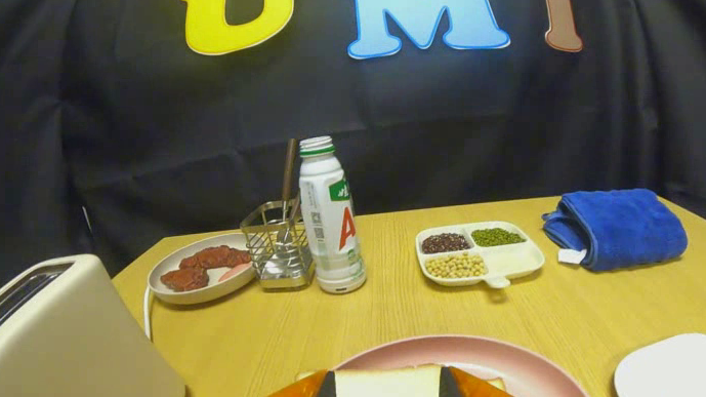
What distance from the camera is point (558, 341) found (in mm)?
243

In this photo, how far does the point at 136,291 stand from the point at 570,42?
1.096m

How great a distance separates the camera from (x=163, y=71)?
686 millimetres

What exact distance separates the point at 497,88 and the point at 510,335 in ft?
2.026

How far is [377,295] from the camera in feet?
1.241

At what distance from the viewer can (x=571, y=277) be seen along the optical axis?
13.39 inches

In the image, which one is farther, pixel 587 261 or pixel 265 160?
pixel 265 160

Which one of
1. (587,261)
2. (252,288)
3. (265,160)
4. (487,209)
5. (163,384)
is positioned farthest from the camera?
(265,160)

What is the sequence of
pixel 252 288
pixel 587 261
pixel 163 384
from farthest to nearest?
pixel 252 288 > pixel 587 261 > pixel 163 384

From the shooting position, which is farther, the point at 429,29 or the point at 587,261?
the point at 429,29

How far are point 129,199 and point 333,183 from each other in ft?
2.336

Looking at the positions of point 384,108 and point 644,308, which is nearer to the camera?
point 644,308

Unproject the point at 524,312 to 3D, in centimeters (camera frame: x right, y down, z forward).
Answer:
(17.8, 13.3, 29.8)

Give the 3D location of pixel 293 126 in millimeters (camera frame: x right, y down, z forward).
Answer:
(-132, -182, 717)

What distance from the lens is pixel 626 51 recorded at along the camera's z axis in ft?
1.949

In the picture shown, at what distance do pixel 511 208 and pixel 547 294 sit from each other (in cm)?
29.9

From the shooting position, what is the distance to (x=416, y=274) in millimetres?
416

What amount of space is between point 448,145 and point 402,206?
188 mm

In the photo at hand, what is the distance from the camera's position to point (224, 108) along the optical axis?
0.712 meters

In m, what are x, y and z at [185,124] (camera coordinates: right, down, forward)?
(-0.401, -0.213, 0.721)

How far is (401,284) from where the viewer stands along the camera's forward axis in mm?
395

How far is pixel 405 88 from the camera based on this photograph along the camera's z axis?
2.243 ft

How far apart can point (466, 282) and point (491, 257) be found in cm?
6.3
